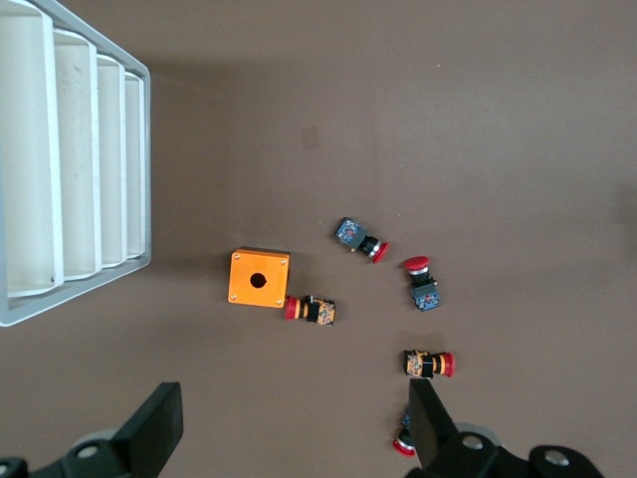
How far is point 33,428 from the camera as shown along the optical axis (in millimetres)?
619

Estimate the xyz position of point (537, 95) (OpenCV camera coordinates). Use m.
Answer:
(0.321, -0.220, 0.567)

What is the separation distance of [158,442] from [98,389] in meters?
0.595

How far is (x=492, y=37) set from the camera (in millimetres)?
554

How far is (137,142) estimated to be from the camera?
0.535 m

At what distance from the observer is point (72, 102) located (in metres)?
0.409

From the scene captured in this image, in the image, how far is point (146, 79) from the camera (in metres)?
0.542

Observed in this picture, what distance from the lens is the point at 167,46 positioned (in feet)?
1.786

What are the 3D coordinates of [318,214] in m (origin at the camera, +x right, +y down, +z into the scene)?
(-0.005, -0.043, 0.583)

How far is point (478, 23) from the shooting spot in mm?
551

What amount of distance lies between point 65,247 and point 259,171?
26.7 cm

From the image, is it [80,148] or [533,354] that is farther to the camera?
[533,354]

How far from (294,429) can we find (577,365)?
47.8 cm

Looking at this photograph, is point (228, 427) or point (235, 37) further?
point (228, 427)

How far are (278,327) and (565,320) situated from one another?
0.462m

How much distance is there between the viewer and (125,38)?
1.777 feet

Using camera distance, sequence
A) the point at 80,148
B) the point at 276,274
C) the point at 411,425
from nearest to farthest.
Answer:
the point at 411,425
the point at 80,148
the point at 276,274

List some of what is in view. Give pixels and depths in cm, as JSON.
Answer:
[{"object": "white rack", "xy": [71, 169], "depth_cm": 41.5}]
